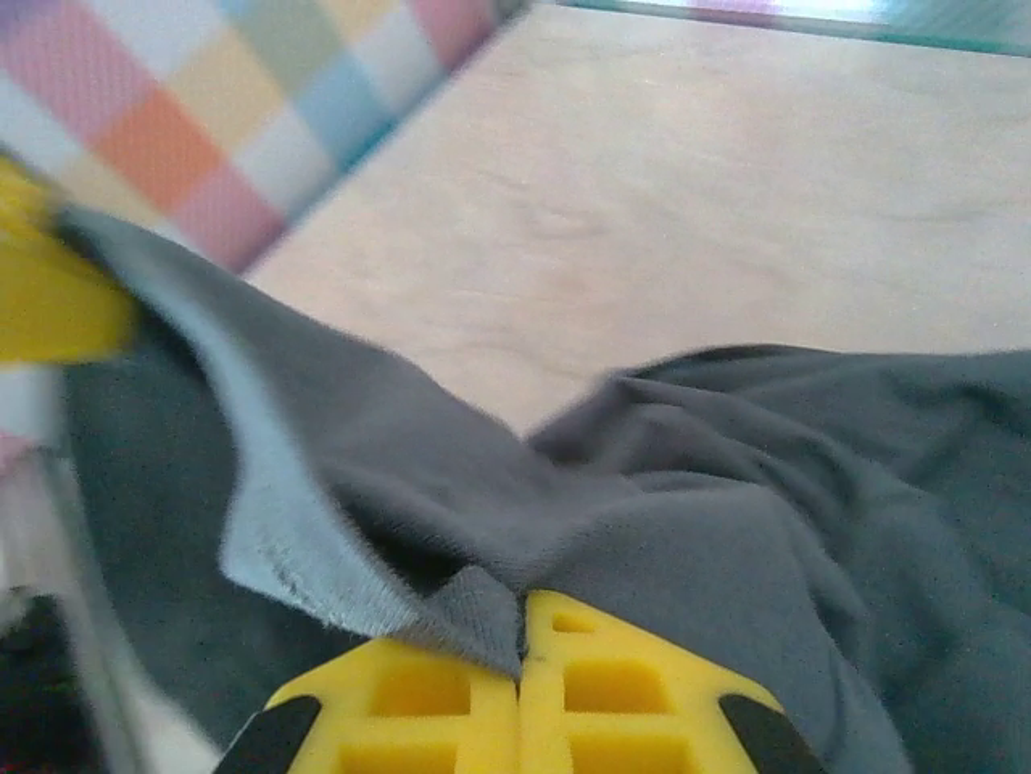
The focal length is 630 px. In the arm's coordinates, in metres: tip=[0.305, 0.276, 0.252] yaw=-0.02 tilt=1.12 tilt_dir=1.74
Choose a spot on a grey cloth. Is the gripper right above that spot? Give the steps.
Grey cloth: at (811, 516)
Spot straight below the gripper: (723, 763)
Error right in the image ~ 0.058 m
Error up in the image ~ 0.089 m
Image right, in the arm's axes = (cos(yaw), sin(yaw)) = (cos(-0.02), sin(-0.02)) = (1.000, -0.020)
Image up, in the arm's axes = (-sin(yaw), cos(yaw)) = (0.020, 1.000)
Move = error right * image right + error up * image up = 0.058 * (1.000, -0.020) + 0.089 * (0.020, 1.000) = (0.060, 0.088) m
Target = tip + move = (0.305, 0.276) + (0.060, 0.088) = (0.365, 0.364) m
Length of the move = sqrt(0.060**2 + 0.088**2) = 0.107 m
Lined up (within 0.02 m)? 0.107 >= 0.02, so no
